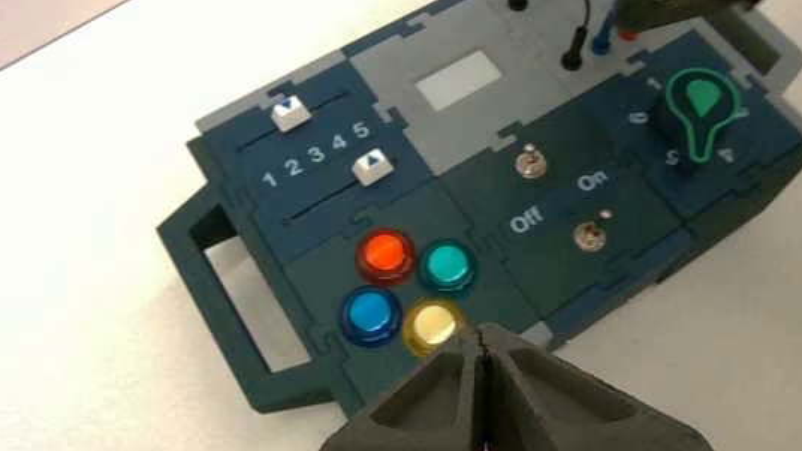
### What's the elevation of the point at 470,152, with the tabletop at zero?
7.9 cm

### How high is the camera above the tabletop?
40.1 cm

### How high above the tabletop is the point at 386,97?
7.9 cm

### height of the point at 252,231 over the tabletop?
8.0 cm

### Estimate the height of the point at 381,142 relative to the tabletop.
8.0 cm

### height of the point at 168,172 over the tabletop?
0.0 cm

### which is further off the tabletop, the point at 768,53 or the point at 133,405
the point at 768,53

